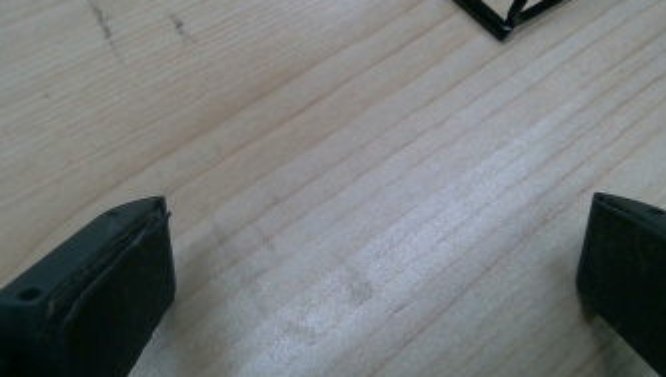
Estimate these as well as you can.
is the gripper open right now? yes, its two fingers are spread wide apart.
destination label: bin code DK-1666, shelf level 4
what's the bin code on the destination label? the bin code is DK-1666.
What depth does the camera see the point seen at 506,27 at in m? 0.131 m
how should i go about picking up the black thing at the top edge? move the camera so more of it is in view first, then grip one of its thin black bars gently.
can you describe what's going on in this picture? it's a close view of a pale wooden surface with visible grain and a few dark scuffs and smudges. two dark gripper fingers come in from the lower left and lower right, with nothing held between them. at the top edge, part of a thin black frame-like object pokes into view.
